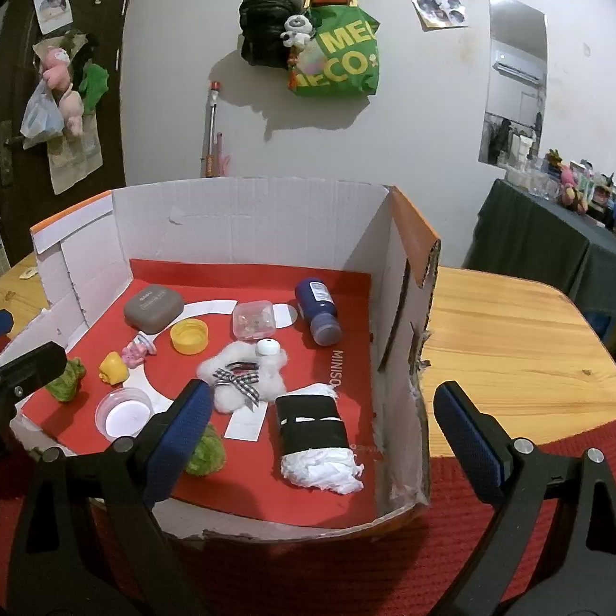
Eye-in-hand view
**Which of the yellow cap at (188, 335) or the black-and-white roll would a right-to-left scan of the image pass over second?**
The yellow cap.

**From the camera's view, which way should the black-and-white roll not be slid if it is meant to get closer to the yellow cap at (188, 335) sideways: right or left?**
Right.

**If a cord tied at the lens exactly reached the black-and-white roll, would it be too short for the blue bottle at (318, 311)?**
Yes.

